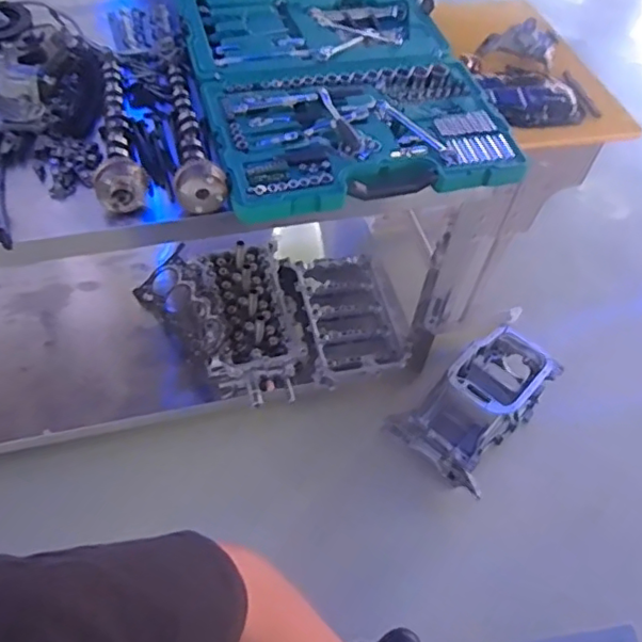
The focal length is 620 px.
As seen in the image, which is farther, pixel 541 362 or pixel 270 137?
pixel 541 362

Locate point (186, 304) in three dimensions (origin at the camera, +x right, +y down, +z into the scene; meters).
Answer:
(-0.360, -0.044, 1.672)

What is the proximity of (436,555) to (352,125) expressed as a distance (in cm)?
111.8

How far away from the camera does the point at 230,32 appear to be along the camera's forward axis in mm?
1340

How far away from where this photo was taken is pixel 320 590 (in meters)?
1.570

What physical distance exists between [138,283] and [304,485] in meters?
0.746

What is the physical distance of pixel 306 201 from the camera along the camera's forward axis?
1.060m

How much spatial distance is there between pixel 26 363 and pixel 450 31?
1418 mm

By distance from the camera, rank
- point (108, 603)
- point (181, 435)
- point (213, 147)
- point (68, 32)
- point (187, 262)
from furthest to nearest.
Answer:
1. point (187, 262)
2. point (181, 435)
3. point (68, 32)
4. point (213, 147)
5. point (108, 603)

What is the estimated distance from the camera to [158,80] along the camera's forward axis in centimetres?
127.2

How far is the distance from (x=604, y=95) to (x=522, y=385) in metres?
0.732

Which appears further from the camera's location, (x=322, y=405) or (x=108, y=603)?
(x=322, y=405)

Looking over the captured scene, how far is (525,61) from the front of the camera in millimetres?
1404

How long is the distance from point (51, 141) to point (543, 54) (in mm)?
1038

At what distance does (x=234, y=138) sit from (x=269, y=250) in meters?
0.621

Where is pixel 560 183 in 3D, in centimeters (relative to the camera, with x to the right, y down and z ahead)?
(55.5, -31.7, 143.8)

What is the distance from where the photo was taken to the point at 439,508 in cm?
161.1

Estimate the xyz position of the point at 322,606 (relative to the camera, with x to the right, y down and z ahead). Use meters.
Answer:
(0.004, 0.718, 1.562)

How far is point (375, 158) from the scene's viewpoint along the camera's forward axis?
1.109 meters

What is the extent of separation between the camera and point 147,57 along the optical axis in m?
1.308

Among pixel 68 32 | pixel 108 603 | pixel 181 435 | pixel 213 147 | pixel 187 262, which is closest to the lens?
pixel 108 603

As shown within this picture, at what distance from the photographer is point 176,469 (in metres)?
1.546

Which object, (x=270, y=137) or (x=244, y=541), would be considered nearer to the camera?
(x=270, y=137)
